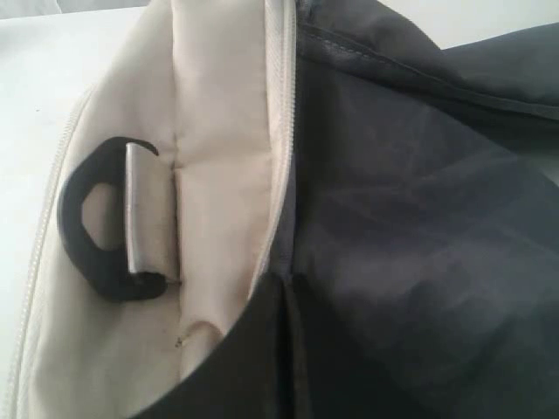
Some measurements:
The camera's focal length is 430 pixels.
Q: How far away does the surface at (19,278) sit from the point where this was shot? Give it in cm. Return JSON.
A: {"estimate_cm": 29}
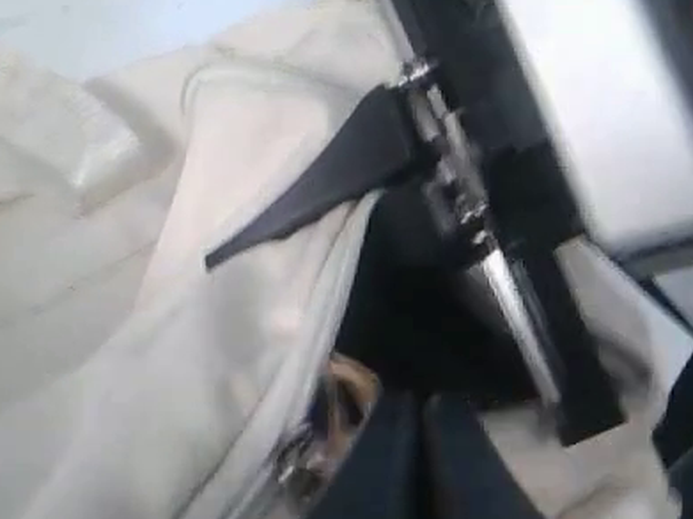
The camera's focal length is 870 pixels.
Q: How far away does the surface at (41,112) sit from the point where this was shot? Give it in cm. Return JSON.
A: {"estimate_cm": 45}
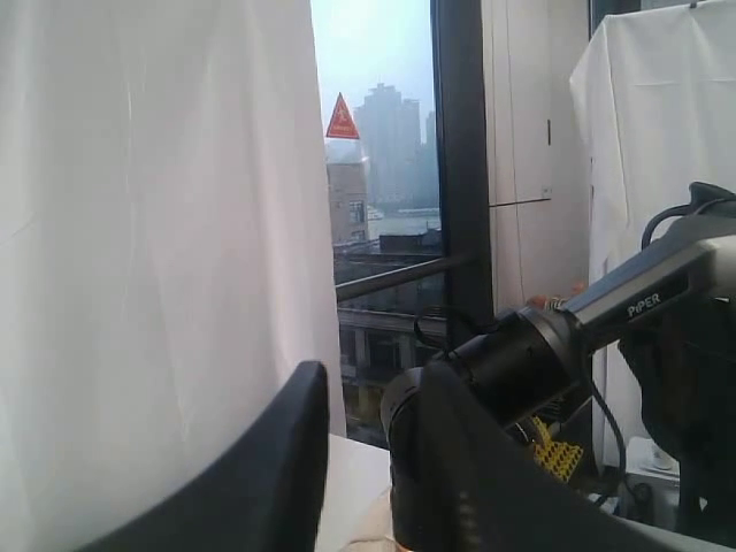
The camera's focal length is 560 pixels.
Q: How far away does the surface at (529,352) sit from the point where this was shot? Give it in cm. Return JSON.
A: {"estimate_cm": 41}
